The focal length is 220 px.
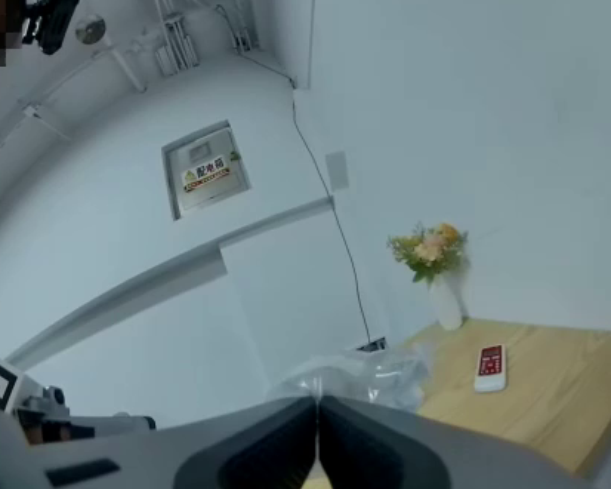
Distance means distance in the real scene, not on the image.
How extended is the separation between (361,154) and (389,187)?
0.720 feet

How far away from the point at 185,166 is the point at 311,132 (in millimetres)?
776

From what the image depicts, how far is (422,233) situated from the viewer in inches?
24.20

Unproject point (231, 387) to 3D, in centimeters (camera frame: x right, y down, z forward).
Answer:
(-41.1, 75.6, 102.0)

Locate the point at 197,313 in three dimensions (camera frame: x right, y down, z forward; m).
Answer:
(-0.604, 0.364, 1.130)

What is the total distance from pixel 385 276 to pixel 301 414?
1090 millimetres

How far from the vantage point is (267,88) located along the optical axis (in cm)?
142.1

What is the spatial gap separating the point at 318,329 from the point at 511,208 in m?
0.92

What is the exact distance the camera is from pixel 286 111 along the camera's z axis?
4.419 feet

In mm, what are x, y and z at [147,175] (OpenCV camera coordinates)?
(-975, -459, 1241)

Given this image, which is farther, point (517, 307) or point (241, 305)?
point (241, 305)

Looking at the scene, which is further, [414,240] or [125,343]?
[125,343]

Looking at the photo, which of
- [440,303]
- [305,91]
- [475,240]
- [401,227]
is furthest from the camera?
[305,91]

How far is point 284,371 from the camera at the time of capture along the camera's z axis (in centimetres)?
98.2

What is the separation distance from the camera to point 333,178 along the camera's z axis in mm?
1171

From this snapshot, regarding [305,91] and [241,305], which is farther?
[305,91]

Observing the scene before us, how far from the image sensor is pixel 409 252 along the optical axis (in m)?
0.60

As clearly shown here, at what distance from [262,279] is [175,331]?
0.60m

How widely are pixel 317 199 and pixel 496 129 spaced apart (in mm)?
885

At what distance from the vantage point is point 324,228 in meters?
1.19

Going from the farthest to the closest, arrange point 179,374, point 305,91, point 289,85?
point 289,85 > point 305,91 > point 179,374

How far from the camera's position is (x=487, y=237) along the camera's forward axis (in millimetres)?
443

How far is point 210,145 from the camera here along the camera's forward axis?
133.3 cm
